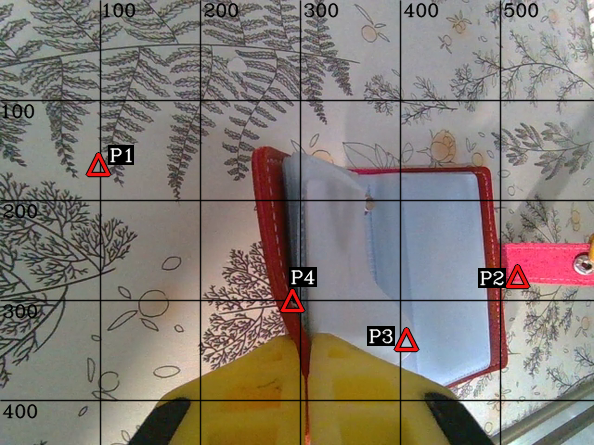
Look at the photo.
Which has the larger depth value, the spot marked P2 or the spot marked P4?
The spot marked P2.

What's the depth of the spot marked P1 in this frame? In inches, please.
4.3 in.

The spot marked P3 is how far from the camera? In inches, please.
4.7 in.

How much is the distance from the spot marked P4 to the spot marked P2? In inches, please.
5.6 in.

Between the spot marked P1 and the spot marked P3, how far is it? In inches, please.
4.5 in.

